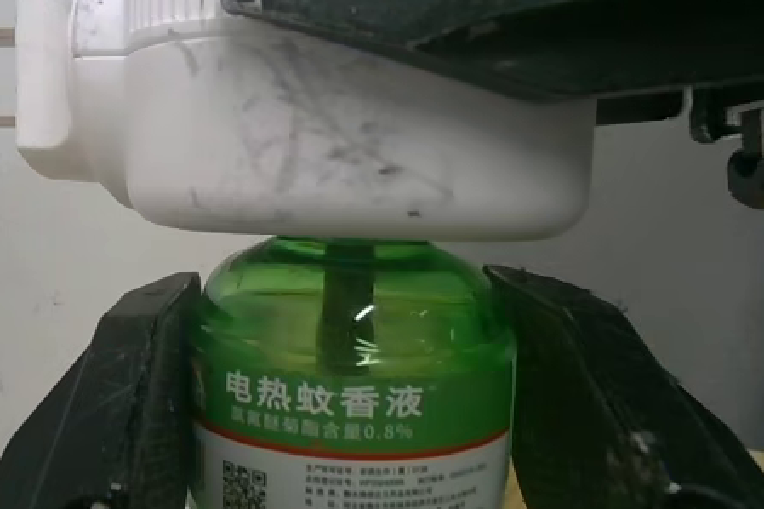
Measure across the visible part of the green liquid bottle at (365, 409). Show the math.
Real span ≈ 3.6 cm
Endpoints: (190, 405), (512, 413)
Span in pixels = √((512 − 190)² + (413 − 405)²) = 322 px
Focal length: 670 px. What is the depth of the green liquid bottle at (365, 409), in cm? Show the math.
Distance = focal length × real span ÷ span in pixels = 670 × 3.6 ÷ 322 = 7.5 cm
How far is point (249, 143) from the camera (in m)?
0.07
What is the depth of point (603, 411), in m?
0.06
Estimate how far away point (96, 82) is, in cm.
7.7
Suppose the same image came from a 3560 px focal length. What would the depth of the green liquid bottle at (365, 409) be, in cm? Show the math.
Distance = focal length × real span ÷ span in pixels = 3560 × 3.6 ÷ 322 = 39.8 cm
